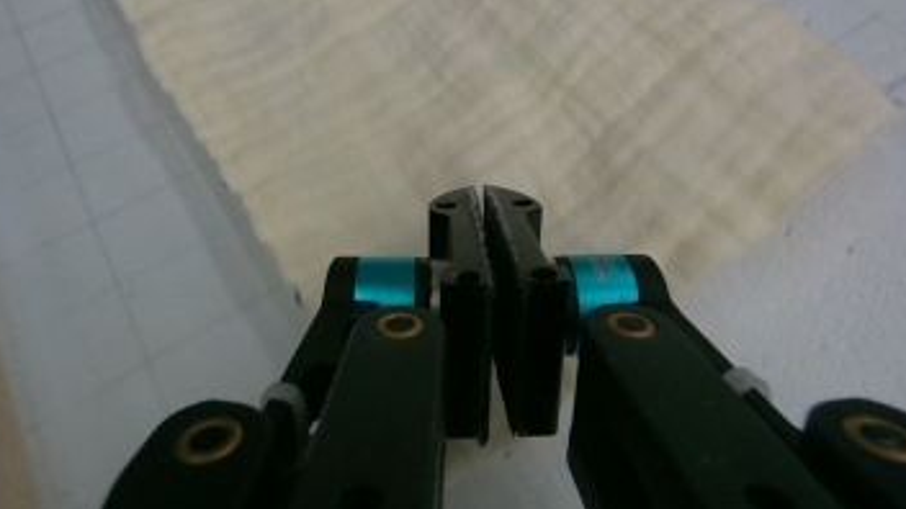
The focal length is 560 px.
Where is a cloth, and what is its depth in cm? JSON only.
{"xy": [456, 50], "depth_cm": 15.8}
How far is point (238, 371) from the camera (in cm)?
11.4
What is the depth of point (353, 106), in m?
0.149
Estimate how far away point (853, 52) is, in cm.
15.6
